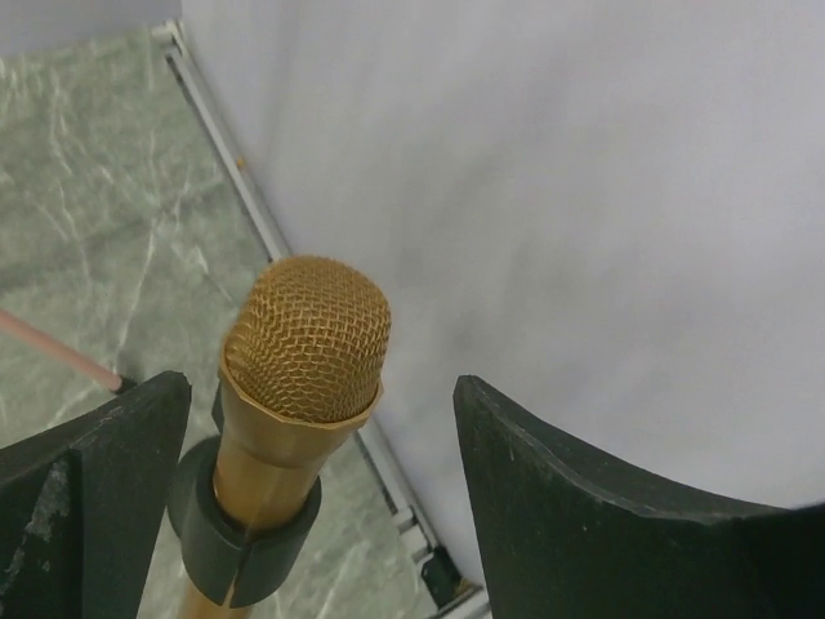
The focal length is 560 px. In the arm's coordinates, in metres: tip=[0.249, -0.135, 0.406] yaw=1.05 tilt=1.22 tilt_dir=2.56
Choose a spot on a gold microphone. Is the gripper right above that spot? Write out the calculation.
Gold microphone: at (304, 342)
Where the gripper would land: (318, 377)
Gap right in the image ≈ -0.005 m
Gap up in the image ≈ 0.007 m
Image right, in the arm's axes = (cos(yaw), sin(yaw)) = (cos(1.05), sin(1.05)) = (0.498, 0.867)
Image up, in the arm's axes = (-sin(yaw), cos(yaw)) = (-0.867, 0.498)
Move = gap right · image right + gap up · image up = -0.005 · (0.498, 0.867) + 0.007 · (-0.867, 0.498) = (-0.009, -0.001) m
Goal = tip + move = (0.249, -0.135) + (-0.009, -0.001) = (0.240, -0.136) m
Length of the move = √((-0.009)² + (-0.001)²) = 0.009 m
Lined up (within 0.02 m)? 0.009 < 0.02, so yes
